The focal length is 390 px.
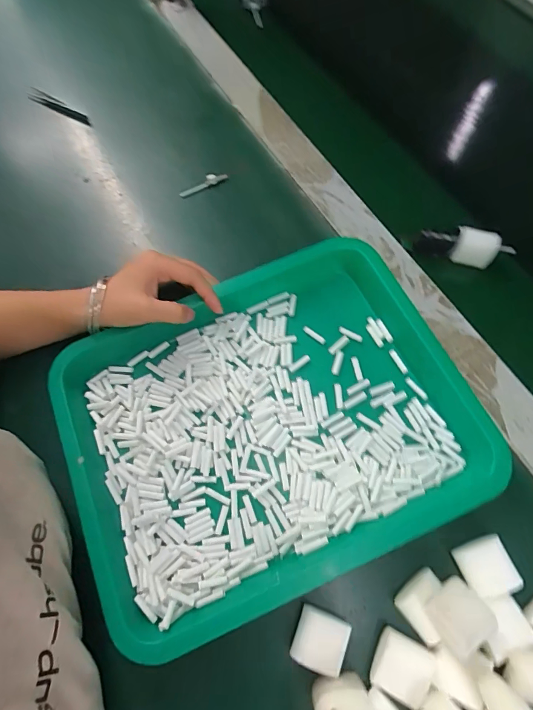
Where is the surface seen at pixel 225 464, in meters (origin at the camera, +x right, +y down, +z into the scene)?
(-0.036, 0.095, 0.340)

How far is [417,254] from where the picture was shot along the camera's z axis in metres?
0.444

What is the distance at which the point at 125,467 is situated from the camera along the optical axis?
338mm

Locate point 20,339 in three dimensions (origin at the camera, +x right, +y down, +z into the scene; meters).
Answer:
(-0.226, -0.014, 0.354)

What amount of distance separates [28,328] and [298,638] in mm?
338

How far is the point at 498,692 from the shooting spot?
0.251 metres

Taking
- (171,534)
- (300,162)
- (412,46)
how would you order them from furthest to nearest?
(412,46)
(300,162)
(171,534)

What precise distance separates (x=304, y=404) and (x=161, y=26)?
0.585 metres

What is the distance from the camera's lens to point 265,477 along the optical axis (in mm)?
334

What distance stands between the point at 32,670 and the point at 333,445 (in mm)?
246

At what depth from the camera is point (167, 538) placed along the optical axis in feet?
1.050

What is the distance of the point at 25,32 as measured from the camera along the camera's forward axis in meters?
0.975

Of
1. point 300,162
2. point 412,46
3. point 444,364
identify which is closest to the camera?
point 444,364

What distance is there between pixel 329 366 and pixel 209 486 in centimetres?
15.2

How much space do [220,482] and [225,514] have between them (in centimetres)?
2.6

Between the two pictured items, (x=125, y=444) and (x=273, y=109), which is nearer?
(x=125, y=444)

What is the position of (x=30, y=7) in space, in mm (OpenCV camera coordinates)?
(-562, -825, 903)

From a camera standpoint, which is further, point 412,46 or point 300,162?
point 412,46

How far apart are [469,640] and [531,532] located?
0.103 m

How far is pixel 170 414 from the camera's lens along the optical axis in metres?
0.350

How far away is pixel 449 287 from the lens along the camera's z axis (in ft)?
1.537

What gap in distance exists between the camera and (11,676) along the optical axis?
204mm

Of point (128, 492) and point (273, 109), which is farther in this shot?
point (273, 109)
